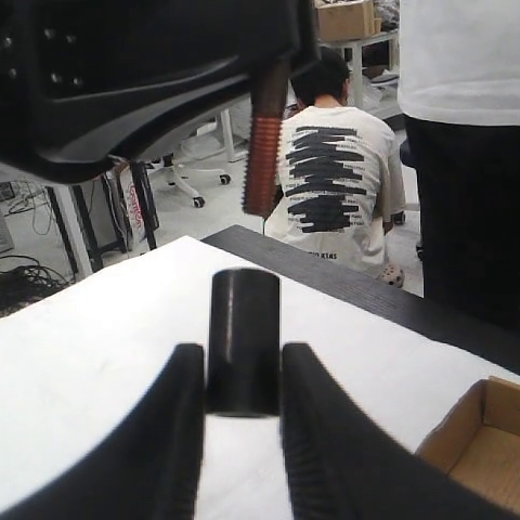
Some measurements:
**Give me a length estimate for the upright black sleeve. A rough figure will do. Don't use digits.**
Three centimetres.

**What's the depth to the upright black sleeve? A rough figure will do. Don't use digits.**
Eleven centimetres.

